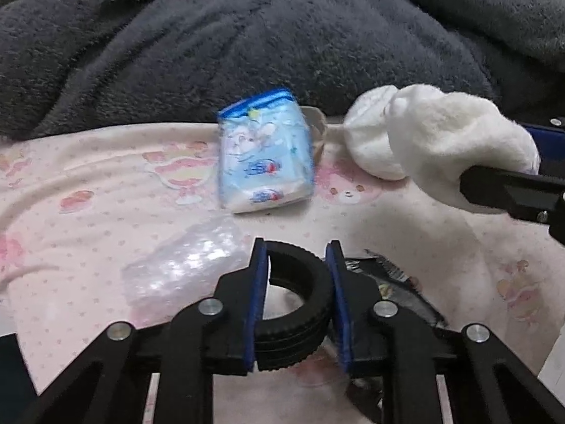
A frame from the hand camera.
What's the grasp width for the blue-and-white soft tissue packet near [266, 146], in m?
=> about 0.057 meters
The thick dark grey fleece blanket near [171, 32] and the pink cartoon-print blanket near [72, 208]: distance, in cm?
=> about 14.3 centimeters
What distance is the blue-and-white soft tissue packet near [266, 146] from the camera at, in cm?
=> about 18.5 centimeters
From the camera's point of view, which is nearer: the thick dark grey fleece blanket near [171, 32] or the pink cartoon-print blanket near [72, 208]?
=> the pink cartoon-print blanket
